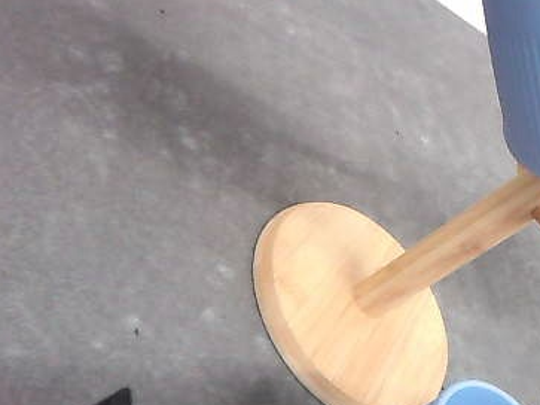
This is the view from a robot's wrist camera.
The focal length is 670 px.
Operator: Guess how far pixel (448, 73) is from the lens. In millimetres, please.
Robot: 745 mm from the camera.
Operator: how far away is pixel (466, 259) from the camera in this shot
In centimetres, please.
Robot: It's 36.7 cm away.
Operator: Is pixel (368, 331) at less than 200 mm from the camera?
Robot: no
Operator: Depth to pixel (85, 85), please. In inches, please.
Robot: 15.6 in.
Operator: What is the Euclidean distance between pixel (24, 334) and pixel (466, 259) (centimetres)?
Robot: Close to 22.5 cm.
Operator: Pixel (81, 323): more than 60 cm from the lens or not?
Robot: no
